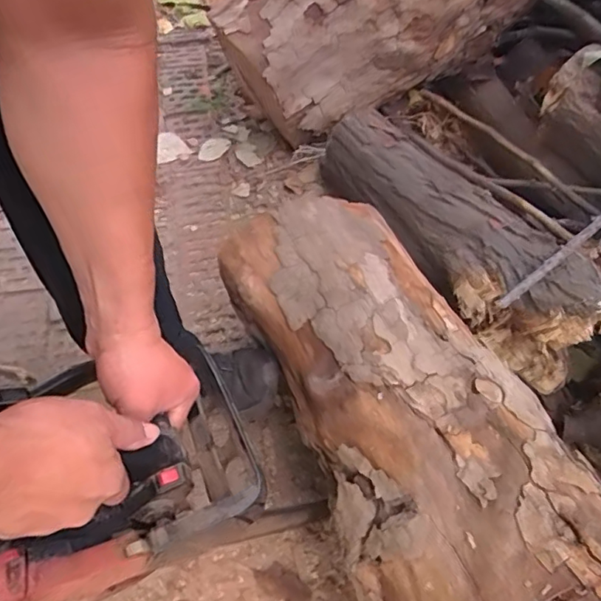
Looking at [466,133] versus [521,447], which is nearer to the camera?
[521,447]

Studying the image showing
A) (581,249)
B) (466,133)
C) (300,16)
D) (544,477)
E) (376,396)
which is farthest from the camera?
(466,133)

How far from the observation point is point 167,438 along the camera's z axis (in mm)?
471

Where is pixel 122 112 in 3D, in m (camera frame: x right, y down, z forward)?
(-0.126, -0.136, 0.404)

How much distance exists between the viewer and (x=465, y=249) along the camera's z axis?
2.721 feet

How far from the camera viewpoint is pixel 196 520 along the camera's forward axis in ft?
1.482

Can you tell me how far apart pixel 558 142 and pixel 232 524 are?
104.2cm

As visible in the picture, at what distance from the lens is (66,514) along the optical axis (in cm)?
37.5

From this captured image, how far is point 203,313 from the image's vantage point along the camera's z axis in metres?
1.019

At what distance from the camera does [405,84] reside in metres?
1.145

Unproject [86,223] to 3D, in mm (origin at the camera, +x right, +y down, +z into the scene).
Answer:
(-162, -59, 431)

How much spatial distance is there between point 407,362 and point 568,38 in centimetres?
101.5

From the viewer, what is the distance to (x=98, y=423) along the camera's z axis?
15.19 inches

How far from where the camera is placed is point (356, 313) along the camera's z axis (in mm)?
637

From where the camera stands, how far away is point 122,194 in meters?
0.429

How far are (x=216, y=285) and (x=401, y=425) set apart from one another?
595mm

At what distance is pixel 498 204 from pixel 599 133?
0.312 m

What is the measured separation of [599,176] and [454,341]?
2.000 feet

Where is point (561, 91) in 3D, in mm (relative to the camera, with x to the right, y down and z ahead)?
(502, -400, 958)

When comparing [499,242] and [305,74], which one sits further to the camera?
[305,74]

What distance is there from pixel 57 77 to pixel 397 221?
0.661m

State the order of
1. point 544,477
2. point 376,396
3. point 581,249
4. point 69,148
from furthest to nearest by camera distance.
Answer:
point 581,249 > point 376,396 > point 544,477 > point 69,148

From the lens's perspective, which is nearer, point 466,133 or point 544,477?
point 544,477
